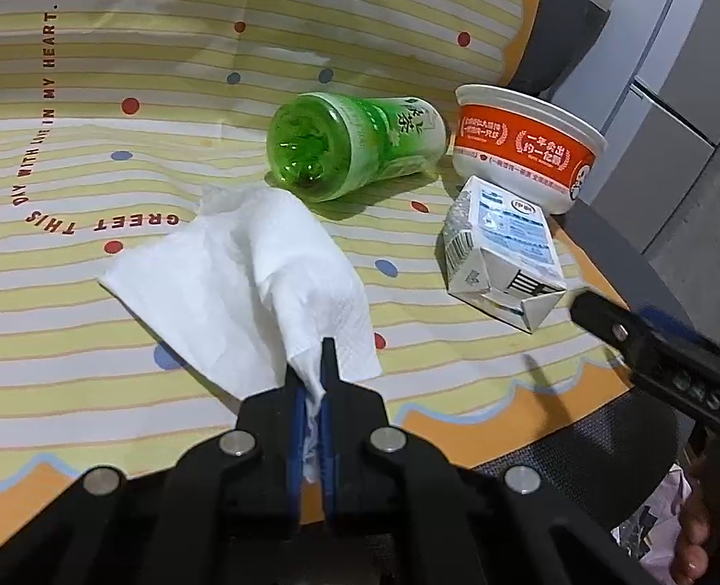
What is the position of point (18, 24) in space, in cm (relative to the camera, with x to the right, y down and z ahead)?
(-24.7, -19.5, 19.3)

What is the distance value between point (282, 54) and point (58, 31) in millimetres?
186

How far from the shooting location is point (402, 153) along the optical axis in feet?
0.91

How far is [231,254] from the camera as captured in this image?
0.525ft

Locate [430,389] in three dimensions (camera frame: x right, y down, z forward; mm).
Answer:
(34, 46, 200)

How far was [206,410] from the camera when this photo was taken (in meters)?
0.15

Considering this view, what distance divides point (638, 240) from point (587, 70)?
503mm

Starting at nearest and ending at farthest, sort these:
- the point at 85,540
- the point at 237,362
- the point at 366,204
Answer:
the point at 85,540 < the point at 237,362 < the point at 366,204

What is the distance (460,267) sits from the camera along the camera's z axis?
249 mm

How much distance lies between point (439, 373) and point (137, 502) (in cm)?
16.4

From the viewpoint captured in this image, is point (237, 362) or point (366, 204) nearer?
point (237, 362)

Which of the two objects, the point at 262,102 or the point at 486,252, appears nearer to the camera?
the point at 486,252

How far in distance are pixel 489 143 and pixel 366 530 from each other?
0.30m

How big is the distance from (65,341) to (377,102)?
231 millimetres

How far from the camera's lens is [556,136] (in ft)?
0.90

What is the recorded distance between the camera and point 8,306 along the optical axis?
14.9cm

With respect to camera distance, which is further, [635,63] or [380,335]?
[635,63]

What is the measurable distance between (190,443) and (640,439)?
270mm

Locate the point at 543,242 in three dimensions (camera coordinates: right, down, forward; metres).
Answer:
(0.125, -0.032, 0.272)

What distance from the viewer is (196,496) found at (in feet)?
0.21

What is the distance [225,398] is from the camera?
0.16 m

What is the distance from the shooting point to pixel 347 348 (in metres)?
0.14

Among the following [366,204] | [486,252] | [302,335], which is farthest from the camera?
[366,204]
